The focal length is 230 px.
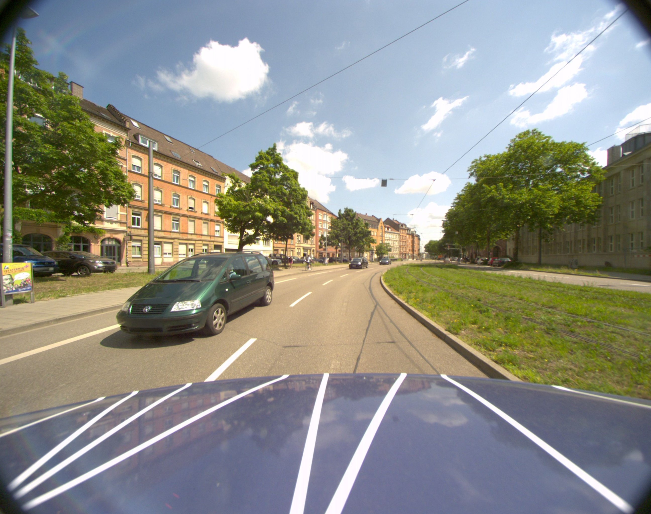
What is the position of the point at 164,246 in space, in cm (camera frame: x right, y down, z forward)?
(-2175, -176, 3057)

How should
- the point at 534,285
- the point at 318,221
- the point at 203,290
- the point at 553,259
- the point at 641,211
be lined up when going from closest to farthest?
the point at 203,290 < the point at 534,285 < the point at 641,211 < the point at 553,259 < the point at 318,221

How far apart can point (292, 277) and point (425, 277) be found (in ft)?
34.2

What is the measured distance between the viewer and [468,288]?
10.7 meters

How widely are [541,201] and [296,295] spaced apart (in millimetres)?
30361

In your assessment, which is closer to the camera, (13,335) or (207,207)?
(13,335)

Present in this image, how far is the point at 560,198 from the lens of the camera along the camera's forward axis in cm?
2519

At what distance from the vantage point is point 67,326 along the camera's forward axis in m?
5.83

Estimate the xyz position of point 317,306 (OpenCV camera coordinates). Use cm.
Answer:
(-31, 161, 792)

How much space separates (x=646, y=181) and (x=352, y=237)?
3613 centimetres

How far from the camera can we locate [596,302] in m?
7.63

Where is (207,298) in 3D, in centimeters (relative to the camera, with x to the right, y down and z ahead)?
(-237, 78, 455)

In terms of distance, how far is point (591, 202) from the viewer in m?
22.9

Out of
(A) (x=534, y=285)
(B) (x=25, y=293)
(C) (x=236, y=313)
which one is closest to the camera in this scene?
(C) (x=236, y=313)

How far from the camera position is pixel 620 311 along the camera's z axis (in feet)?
20.8

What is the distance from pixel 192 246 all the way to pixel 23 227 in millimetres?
15778

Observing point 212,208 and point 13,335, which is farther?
point 212,208

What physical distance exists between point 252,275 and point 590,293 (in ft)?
43.2

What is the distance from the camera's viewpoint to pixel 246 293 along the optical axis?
19.6 ft

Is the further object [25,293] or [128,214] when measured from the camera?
[128,214]

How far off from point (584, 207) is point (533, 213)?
438 cm

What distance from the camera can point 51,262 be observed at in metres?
12.7

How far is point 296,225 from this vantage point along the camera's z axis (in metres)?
23.0
